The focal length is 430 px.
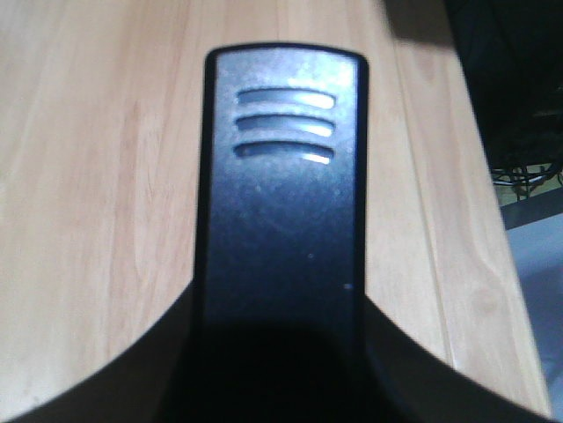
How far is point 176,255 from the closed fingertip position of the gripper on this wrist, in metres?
0.11

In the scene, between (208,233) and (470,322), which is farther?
(470,322)

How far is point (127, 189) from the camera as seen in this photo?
23.3 centimetres

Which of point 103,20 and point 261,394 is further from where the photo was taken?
point 103,20

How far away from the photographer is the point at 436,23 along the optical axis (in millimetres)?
291

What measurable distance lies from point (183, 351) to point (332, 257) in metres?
0.03

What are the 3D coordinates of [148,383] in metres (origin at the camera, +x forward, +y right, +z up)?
(0.066, -0.018, -0.029)

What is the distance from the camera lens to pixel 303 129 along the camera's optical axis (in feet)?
0.27

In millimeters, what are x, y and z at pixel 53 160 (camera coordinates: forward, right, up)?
(239, -119, 18)

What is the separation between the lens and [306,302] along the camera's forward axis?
0.257ft

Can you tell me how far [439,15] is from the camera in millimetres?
295

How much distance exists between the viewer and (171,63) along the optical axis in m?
0.27

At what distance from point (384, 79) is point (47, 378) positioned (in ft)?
0.79

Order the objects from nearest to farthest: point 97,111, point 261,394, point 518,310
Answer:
point 261,394, point 518,310, point 97,111

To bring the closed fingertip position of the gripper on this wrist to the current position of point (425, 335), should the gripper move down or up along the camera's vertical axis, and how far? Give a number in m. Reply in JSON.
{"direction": "down", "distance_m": 0.038}

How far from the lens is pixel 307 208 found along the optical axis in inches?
3.19

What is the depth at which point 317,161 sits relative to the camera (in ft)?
0.27

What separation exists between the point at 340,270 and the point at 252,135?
1.19 inches

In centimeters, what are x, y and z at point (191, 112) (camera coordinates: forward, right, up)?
(25.5, -4.7, 4.8)

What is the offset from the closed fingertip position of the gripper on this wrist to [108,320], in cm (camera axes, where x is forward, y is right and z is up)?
(8.7, -7.7, -3.0)

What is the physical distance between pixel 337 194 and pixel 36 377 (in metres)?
0.18

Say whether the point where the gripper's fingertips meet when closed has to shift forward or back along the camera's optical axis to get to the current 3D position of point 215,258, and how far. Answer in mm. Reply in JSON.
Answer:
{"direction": "back", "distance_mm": 41}

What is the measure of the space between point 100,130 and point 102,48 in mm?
64

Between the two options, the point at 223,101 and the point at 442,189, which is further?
the point at 442,189

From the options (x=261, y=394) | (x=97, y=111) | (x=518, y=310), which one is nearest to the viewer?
(x=261, y=394)

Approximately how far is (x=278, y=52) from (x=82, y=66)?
224 millimetres

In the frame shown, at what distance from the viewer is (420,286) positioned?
0.718 ft
